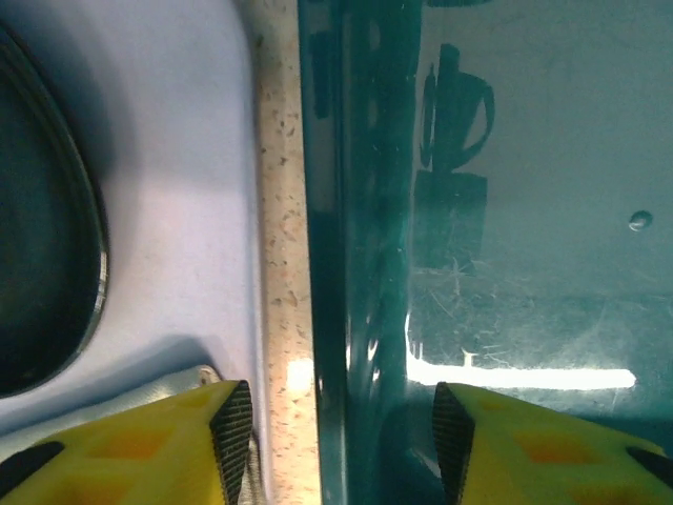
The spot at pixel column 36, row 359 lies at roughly 5.6 inches from the camera.
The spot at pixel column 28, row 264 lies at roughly 5.3 inches from the camera.
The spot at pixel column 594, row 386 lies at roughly 5.4 inches from the camera.
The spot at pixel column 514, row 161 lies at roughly 4.5 inches from the camera.
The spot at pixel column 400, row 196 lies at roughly 4.7 inches from the camera.
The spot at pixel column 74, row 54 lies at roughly 4.6 inches from the camera.
